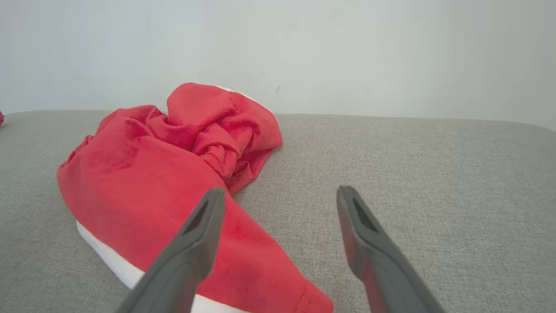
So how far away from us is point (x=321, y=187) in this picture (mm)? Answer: ~266 mm.
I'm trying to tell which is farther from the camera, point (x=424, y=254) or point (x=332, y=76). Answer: Point (x=332, y=76).
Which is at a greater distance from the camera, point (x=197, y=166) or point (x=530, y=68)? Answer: Point (x=530, y=68).
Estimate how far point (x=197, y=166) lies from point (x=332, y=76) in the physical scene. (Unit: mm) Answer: ~442 mm.
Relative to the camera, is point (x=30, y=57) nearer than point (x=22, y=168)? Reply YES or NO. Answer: NO.
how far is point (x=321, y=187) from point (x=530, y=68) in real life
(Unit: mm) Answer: ~528 mm.
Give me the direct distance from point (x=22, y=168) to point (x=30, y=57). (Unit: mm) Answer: ~543 mm.
